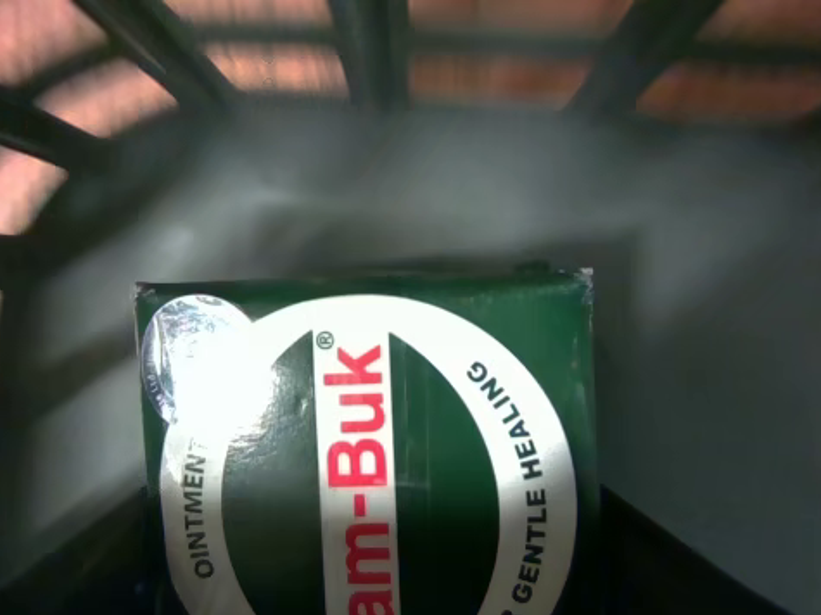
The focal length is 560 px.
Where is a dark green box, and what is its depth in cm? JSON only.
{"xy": [388, 501], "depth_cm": 6.9}
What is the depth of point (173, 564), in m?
0.070
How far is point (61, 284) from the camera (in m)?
0.111
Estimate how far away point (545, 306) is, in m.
0.068
